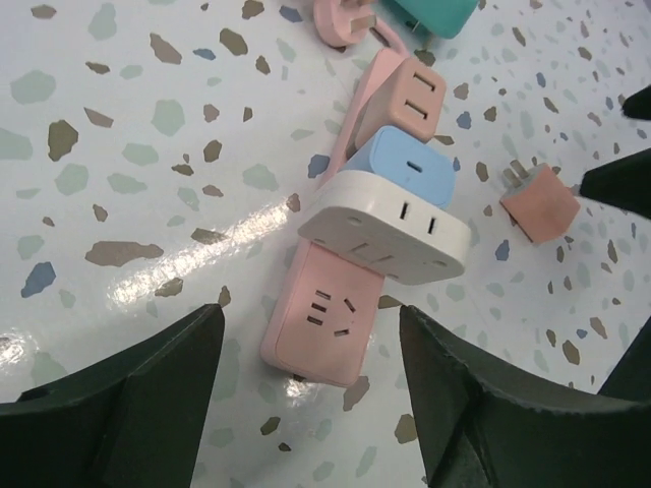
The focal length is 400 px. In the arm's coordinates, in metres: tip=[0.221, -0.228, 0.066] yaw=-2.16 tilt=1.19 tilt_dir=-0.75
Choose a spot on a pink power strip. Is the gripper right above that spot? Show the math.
Pink power strip: at (317, 336)
Spot straight below the gripper: (286, 322)
Gap right in the picture ≈ 0.016 m
Gap up in the picture ≈ -0.005 m
Picture right, in the arm's axes = (cos(yaw), sin(yaw)) = (cos(-2.16), sin(-2.16)) = (-0.556, -0.831)
Picture up, in the arm's axes = (-sin(yaw), cos(yaw)) = (0.831, -0.556)
Move = gap right * picture right + gap up * picture up = 0.016 * (-0.556, -0.831) + (-0.005) * (0.831, -0.556) = (-0.013, -0.011) m
Target = tip + move = (0.221, -0.228) + (-0.013, -0.011) = (0.208, -0.239) m
Distance to move = sqrt((-0.013)^2 + (-0.011)^2) = 0.017 m
Lined up (within 0.02 m)? 0.017 < 0.02, so yes
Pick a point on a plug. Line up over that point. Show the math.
Plug: at (541, 203)
Spot straight below the gripper: (286, 322)
Gap right in the picture ≈ 0.183 m
Gap up in the picture ≈ 0.091 m
Picture right, in the arm's axes = (cos(yaw), sin(yaw)) = (cos(-2.16), sin(-2.16)) = (-0.556, -0.831)
Picture up, in the arm's axes = (-sin(yaw), cos(yaw)) = (0.831, -0.556)
Move = gap right * picture right + gap up * picture up = 0.183 * (-0.556, -0.831) + 0.091 * (0.831, -0.556) = (-0.026, -0.203) m
Target = tip + move = (0.221, -0.228) + (-0.026, -0.203) = (0.195, -0.431) m
Distance to move = sqrt((-0.026)^2 + (-0.203)^2) = 0.205 m
Lined up before moving (within 0.02 m)? 0.205 >= 0.02, so no
